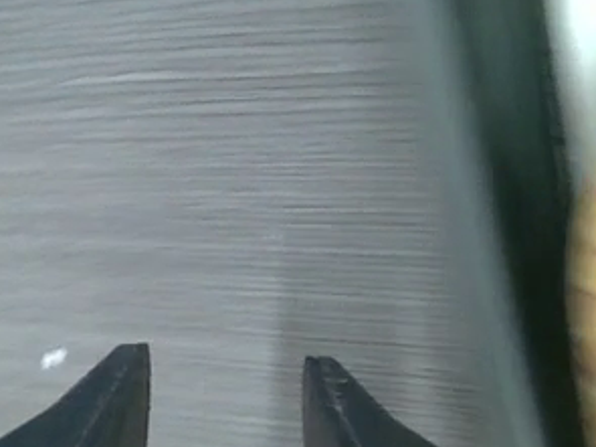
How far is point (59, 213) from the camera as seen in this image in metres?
0.254

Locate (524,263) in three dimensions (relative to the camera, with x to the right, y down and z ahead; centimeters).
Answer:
(5.8, 1.1, 21.0)

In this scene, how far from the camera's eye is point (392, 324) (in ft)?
0.730

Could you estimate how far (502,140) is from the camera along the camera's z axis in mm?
215

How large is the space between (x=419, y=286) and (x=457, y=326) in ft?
0.050

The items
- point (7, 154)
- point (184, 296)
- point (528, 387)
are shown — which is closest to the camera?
point (528, 387)

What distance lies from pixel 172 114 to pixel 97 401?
0.150 meters

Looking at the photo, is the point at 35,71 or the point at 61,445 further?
the point at 35,71

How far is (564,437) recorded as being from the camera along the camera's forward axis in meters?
0.205

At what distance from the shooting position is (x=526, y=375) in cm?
21.2

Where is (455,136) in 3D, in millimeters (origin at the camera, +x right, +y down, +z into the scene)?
(43, -24, 225)

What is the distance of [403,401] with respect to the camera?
21.9cm

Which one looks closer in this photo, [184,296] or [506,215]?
[506,215]

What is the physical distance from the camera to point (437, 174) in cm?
22.5

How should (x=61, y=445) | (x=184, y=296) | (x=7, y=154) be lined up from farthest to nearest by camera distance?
(x=7, y=154) → (x=184, y=296) → (x=61, y=445)

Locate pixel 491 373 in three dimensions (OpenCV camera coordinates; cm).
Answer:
(5.2, 4.0, 21.4)

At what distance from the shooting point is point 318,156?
0.234 m

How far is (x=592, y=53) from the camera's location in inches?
7.02

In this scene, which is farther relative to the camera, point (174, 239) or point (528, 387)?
point (174, 239)

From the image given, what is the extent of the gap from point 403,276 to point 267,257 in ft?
0.131

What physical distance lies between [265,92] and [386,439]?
15.8 centimetres

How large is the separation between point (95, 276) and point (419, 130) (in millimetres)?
109

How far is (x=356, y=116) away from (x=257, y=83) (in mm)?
32
